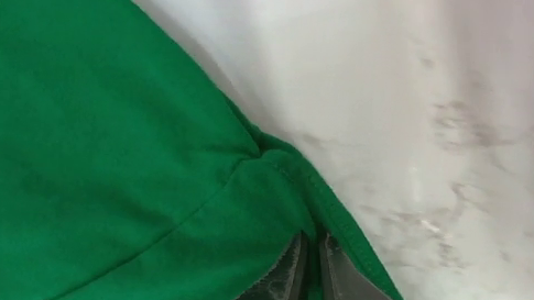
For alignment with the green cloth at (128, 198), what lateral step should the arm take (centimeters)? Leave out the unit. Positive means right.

-6.1

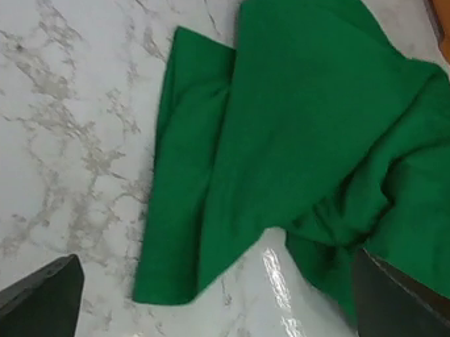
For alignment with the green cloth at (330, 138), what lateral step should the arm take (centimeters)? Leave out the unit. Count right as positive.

10.8

